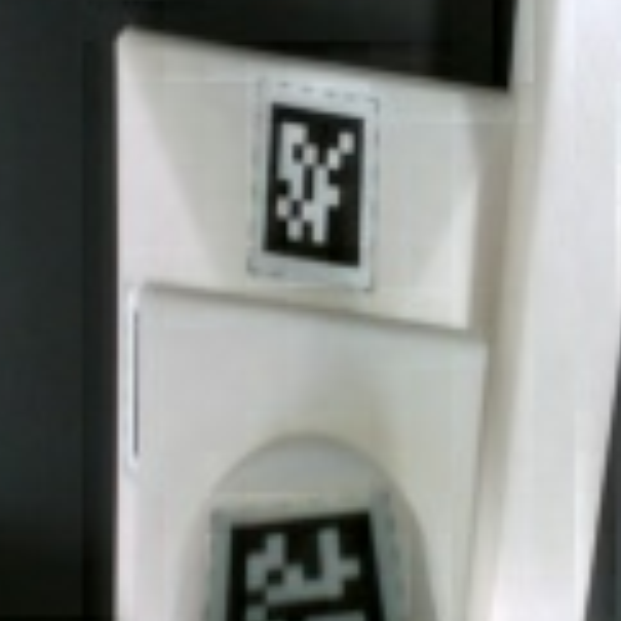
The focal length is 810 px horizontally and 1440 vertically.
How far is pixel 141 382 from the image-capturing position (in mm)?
139

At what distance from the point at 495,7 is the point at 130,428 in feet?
0.336

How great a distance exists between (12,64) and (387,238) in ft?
0.286

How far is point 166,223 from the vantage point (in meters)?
0.185

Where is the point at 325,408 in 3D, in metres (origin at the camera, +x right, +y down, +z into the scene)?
(0.003, 0.009, 0.139)

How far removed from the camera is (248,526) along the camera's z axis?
0.386 ft

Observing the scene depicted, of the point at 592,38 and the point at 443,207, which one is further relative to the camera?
the point at 443,207

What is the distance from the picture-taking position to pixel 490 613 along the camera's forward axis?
0.601 ft

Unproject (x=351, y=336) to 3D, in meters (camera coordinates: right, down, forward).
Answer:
(0.007, 0.002, 0.138)

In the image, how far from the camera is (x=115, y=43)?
0.611ft

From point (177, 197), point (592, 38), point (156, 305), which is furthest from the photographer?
point (177, 197)

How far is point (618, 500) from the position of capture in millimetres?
205

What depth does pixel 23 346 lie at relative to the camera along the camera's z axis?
0.198 metres

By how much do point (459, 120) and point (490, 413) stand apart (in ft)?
0.128

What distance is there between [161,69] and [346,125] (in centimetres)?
4.1

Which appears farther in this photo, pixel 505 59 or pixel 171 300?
pixel 505 59

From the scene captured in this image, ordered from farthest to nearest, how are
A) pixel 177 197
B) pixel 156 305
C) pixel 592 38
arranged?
pixel 177 197
pixel 592 38
pixel 156 305

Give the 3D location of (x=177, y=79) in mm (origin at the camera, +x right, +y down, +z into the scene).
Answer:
(-29, -29, 182)

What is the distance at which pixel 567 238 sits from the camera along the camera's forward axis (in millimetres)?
167

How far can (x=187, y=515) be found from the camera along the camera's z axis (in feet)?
0.464

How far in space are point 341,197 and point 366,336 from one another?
0.047 meters

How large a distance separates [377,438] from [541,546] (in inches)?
2.31

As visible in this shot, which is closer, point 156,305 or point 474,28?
point 156,305
